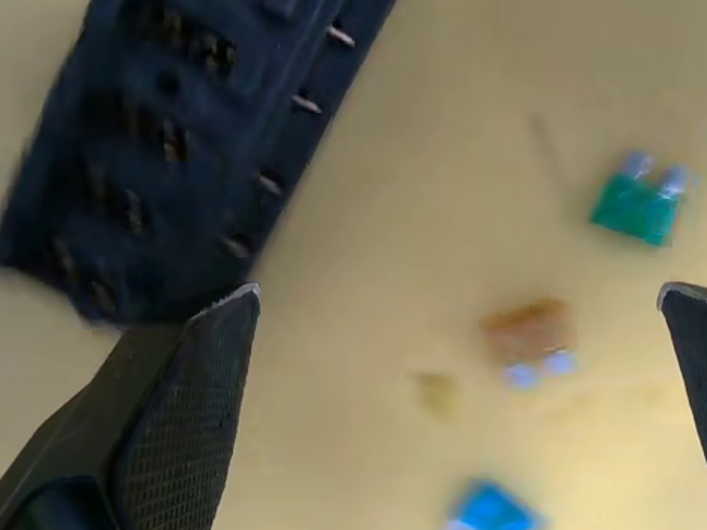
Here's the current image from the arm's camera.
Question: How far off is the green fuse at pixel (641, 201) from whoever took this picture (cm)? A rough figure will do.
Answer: ~13 cm

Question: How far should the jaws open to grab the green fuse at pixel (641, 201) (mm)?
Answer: ~17 mm

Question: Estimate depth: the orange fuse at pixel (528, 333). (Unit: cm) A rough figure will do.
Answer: ~13 cm

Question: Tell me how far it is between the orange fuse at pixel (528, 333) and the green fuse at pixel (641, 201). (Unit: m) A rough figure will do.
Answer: ~0.04 m

